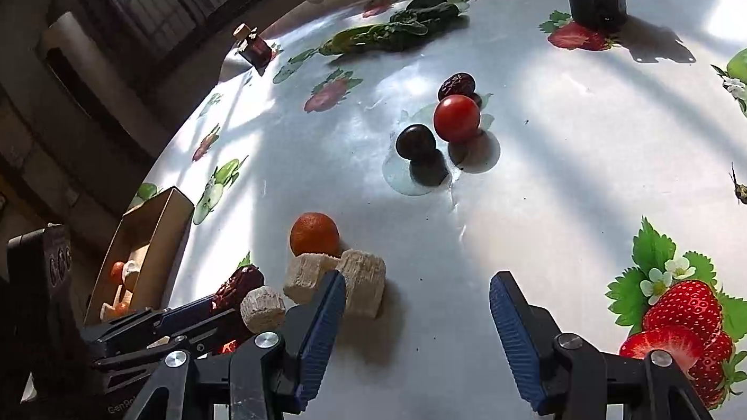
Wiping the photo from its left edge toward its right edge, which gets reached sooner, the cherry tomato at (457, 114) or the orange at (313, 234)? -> The orange
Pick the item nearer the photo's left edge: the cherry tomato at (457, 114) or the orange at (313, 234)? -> The orange
